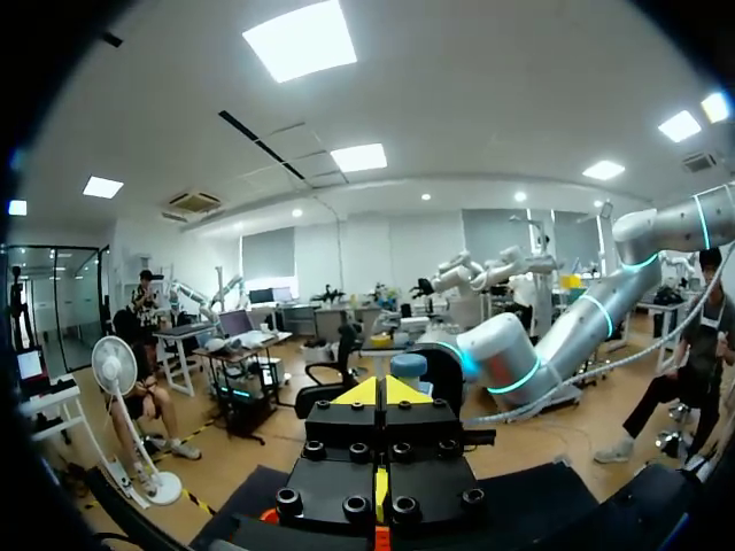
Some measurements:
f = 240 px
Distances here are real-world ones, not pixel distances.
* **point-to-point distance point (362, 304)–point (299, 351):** 1.4 meters
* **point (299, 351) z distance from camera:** 3.9 meters
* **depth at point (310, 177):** 3.0 meters
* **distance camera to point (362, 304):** 4.1 meters
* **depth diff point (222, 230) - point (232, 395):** 2.8 meters
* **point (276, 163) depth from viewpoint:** 2.4 meters
